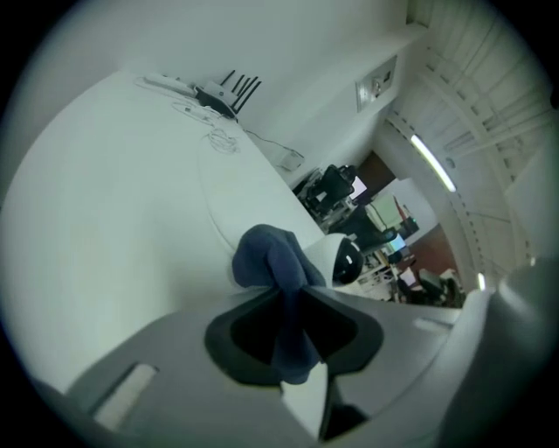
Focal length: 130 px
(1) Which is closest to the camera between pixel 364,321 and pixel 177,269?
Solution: Pixel 364,321.
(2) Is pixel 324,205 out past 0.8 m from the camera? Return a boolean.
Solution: True
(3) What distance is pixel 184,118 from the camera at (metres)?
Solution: ~0.244 m.
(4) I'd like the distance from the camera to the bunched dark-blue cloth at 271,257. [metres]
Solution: ~0.103 m.
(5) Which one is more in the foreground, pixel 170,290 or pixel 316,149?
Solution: Pixel 170,290.
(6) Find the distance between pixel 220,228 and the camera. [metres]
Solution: ~0.164 m.
